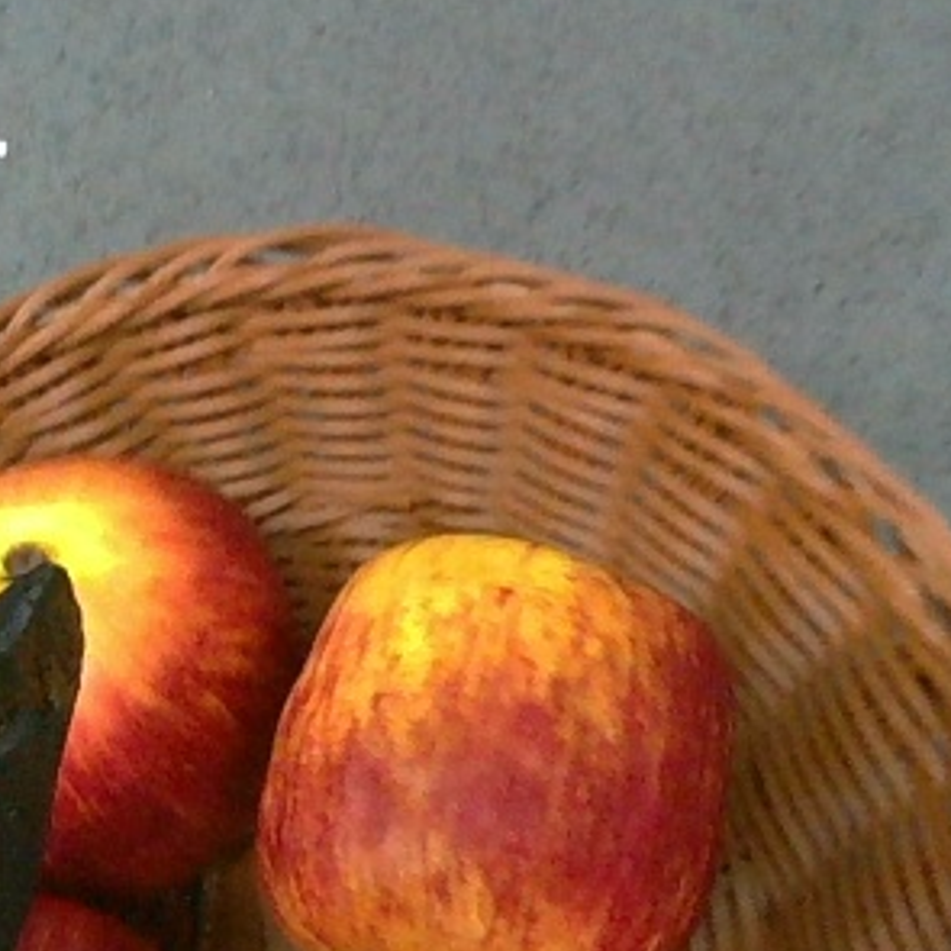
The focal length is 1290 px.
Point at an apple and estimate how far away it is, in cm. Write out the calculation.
Pixel: (501, 762)
Edges: (282, 721), (720, 830)
Size in the image = √((720 - 282)² + (830 - 721)²) = 451 px
True size ≈ 6.7 cm
Distance from the camera = focal length · true size / size in the image = 1290 · 6.7 / 451 = 19.2 cm
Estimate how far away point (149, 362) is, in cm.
24.8
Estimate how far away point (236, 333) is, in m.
0.251
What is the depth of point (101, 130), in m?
0.366
